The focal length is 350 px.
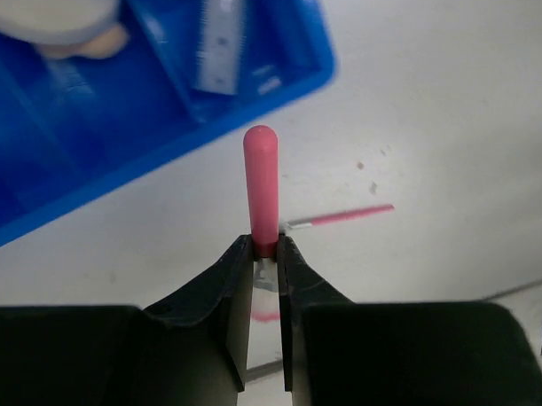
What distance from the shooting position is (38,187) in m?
0.276

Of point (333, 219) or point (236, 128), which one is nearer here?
point (236, 128)

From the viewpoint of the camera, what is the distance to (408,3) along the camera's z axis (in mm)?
270

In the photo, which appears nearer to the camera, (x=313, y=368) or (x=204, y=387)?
(x=313, y=368)

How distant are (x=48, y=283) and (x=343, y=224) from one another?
0.279 meters

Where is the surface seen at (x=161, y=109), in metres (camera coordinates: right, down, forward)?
(-0.084, -0.072, 0.269)

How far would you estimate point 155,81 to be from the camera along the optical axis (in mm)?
261

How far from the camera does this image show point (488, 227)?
0.371 meters

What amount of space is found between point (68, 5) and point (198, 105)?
0.093m

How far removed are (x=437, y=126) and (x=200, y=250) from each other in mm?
248

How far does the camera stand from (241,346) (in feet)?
0.353

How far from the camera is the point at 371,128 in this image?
12.03 inches

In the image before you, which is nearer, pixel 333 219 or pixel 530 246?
pixel 333 219

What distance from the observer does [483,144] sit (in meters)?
0.330

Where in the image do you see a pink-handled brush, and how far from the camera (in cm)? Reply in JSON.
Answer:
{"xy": [261, 172], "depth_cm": 11.4}

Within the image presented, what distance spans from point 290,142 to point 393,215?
132mm

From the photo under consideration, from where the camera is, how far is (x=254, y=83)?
27.1 centimetres

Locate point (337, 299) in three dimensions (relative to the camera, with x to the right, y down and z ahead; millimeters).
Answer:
(15, 22, 80)
